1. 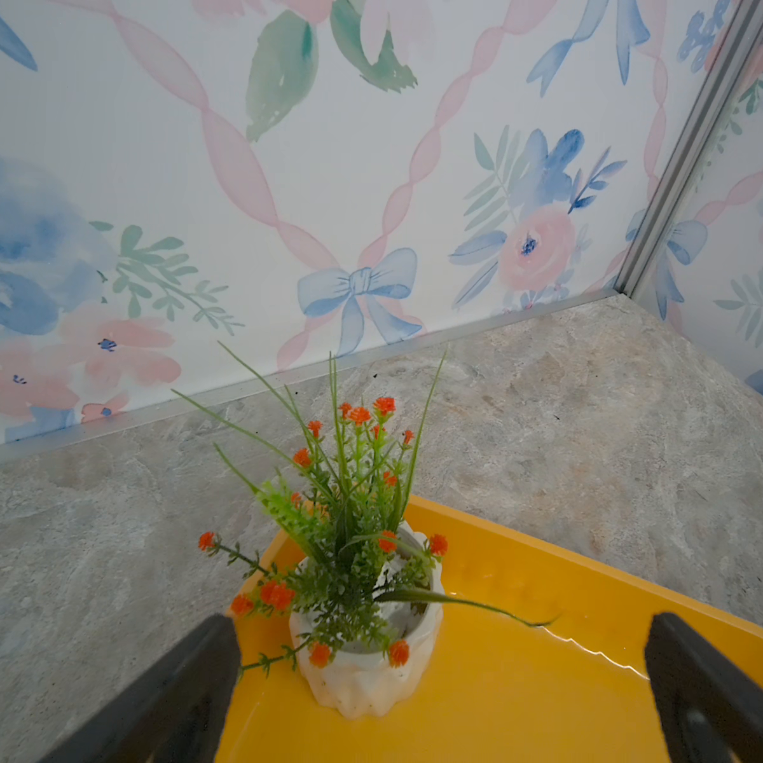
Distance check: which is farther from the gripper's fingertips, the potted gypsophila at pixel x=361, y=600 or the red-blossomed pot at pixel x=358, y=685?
red-blossomed pot

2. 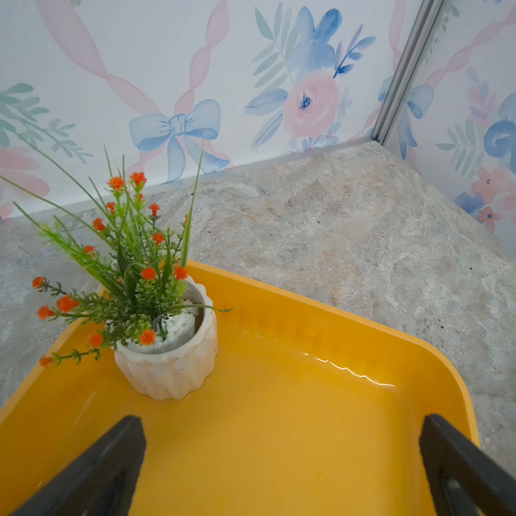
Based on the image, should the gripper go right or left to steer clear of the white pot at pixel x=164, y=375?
right

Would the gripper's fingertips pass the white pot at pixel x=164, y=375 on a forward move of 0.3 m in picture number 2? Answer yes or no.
yes

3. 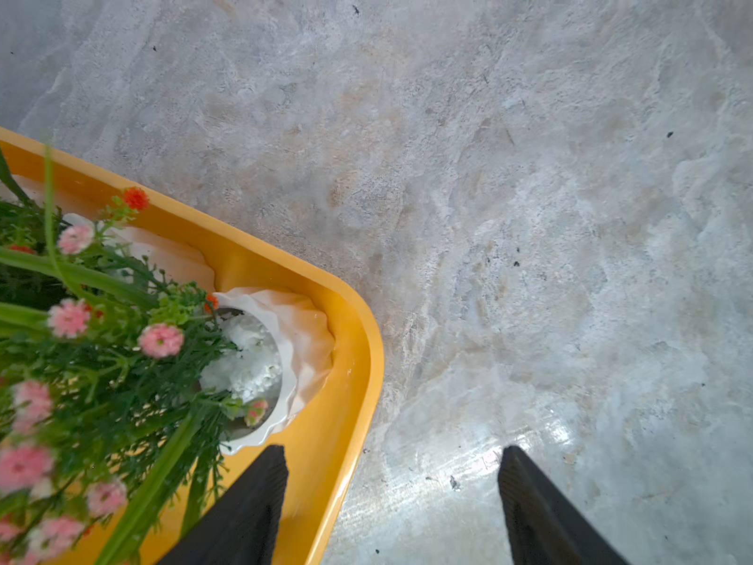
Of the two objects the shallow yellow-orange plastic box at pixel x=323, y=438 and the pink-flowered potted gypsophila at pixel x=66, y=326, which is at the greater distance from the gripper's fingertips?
shallow yellow-orange plastic box

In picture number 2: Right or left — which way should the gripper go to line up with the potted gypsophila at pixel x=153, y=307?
left

